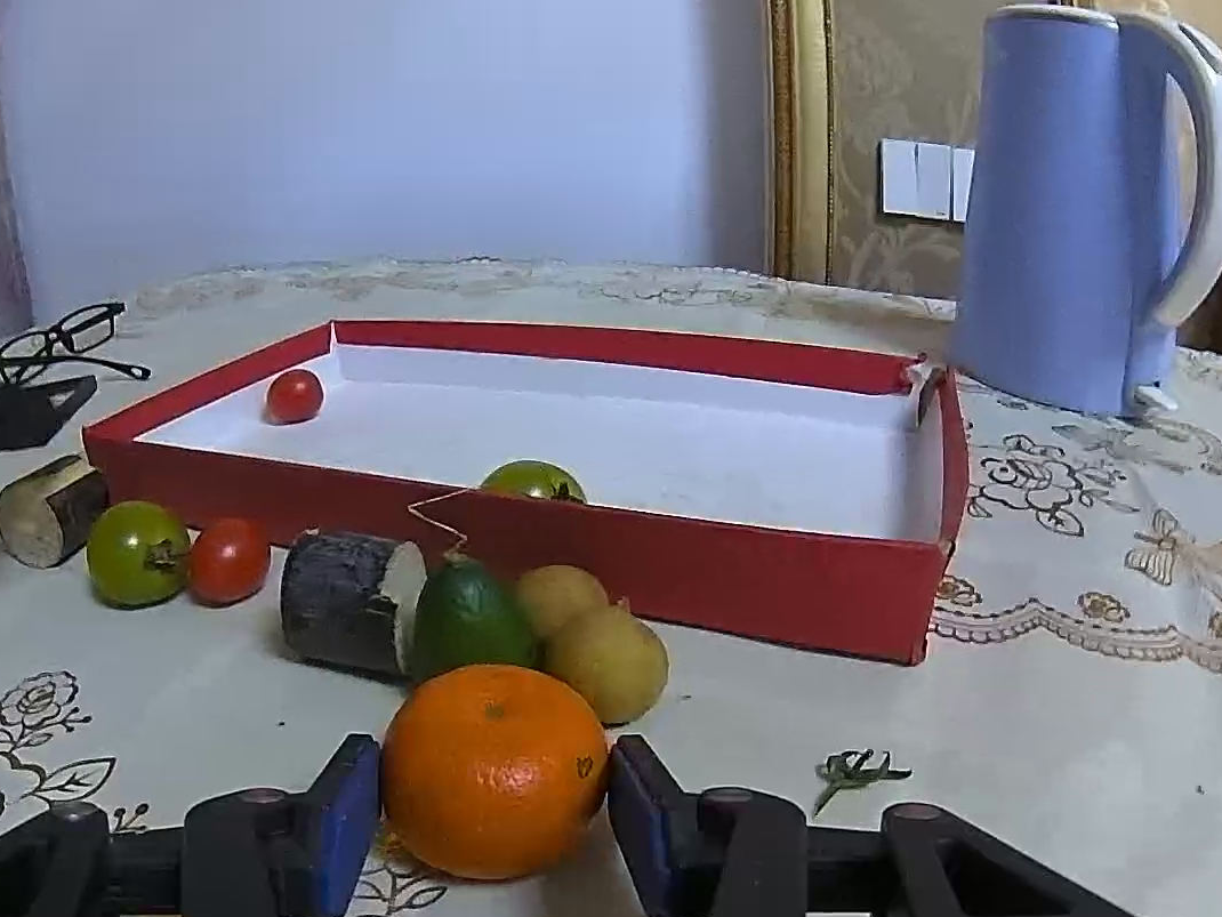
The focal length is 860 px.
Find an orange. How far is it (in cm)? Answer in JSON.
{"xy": [493, 756], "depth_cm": 13.0}
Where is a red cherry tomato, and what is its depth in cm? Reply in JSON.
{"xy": [297, 395], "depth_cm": 39.8}
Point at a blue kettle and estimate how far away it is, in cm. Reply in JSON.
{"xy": [1077, 282], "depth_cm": 36.6}
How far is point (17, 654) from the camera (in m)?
0.238
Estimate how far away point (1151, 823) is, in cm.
14.2
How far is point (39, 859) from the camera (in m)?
0.077
